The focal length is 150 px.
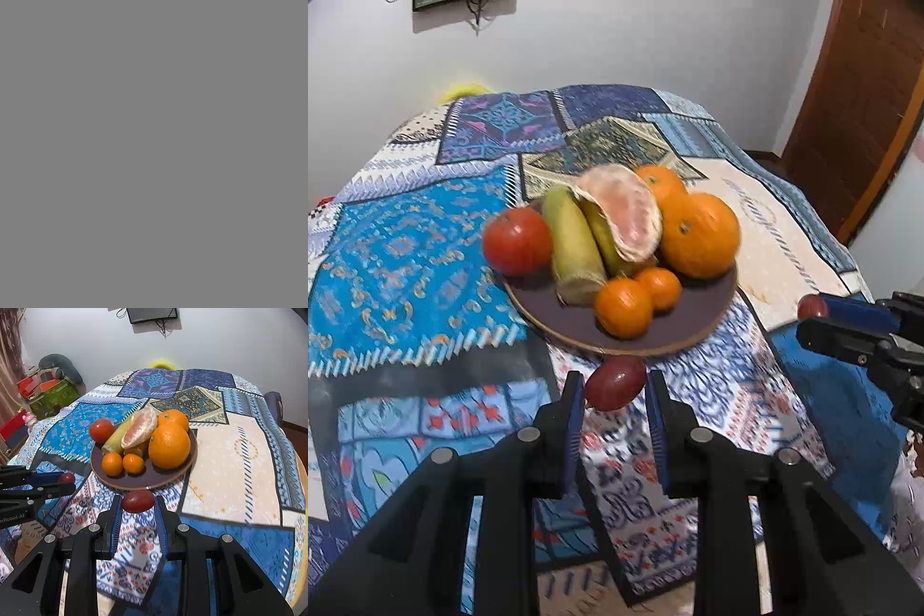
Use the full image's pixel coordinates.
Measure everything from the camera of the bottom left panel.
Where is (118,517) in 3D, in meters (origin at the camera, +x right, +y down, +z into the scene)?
(-0.024, 0.038, 0.093)

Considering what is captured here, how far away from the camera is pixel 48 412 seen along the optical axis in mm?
1172

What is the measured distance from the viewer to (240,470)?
215 millimetres

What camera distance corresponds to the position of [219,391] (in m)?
0.40

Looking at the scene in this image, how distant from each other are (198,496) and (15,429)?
3.811 ft

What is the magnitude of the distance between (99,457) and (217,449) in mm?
220

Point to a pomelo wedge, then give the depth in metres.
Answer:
[141,431], 0.222 metres

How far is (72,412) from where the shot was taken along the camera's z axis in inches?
17.46

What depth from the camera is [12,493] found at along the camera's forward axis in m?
0.09

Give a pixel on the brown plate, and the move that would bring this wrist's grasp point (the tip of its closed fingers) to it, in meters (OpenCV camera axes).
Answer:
(141,480), offset (-0.005, -0.011, 0.091)

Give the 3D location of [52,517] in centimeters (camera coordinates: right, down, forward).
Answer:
(-16.6, 9.3, 18.8)

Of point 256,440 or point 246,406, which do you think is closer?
point 256,440

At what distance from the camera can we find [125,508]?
10.9 cm

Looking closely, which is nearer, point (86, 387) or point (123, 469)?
point (123, 469)

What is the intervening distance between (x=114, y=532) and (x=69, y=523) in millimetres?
158

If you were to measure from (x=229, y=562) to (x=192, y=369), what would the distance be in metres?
0.68

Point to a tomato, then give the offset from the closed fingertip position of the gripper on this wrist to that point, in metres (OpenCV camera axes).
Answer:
[101,430], offset (-0.082, -0.097, 0.126)

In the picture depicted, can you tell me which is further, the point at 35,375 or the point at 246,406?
the point at 35,375

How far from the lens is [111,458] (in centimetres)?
21.5

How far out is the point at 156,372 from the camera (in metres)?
0.54
